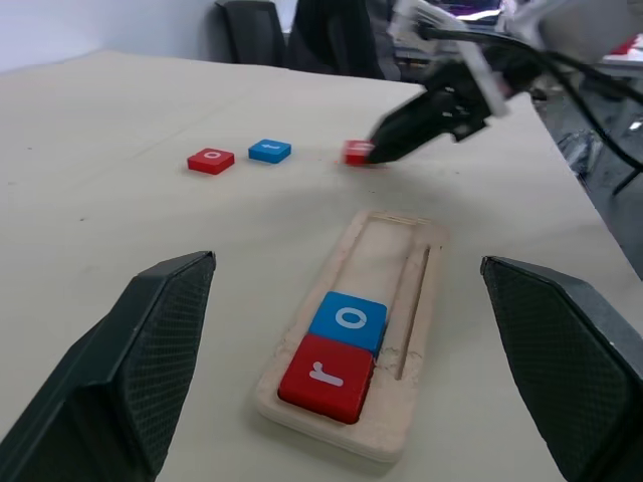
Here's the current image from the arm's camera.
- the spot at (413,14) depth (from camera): 256mm
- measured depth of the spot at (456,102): 284mm
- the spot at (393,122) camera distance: 328mm
